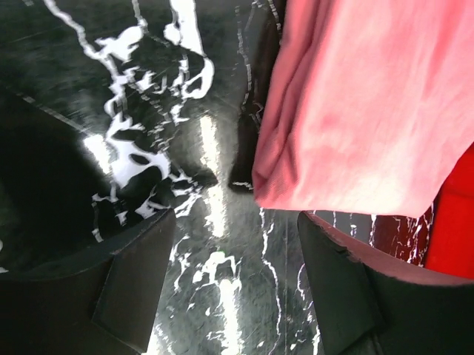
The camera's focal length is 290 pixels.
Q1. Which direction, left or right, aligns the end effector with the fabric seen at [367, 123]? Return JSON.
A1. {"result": "right"}

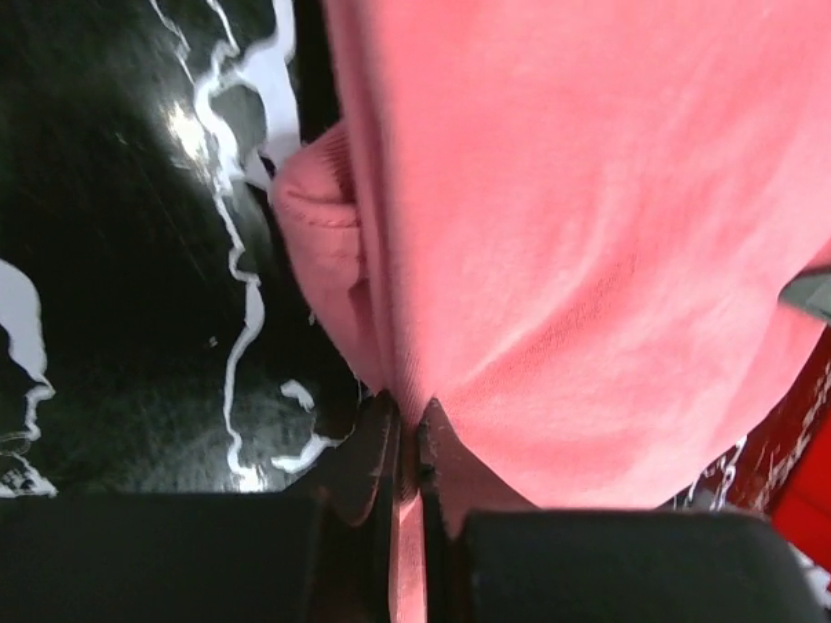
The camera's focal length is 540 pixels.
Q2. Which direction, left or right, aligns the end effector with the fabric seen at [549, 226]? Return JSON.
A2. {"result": "right"}

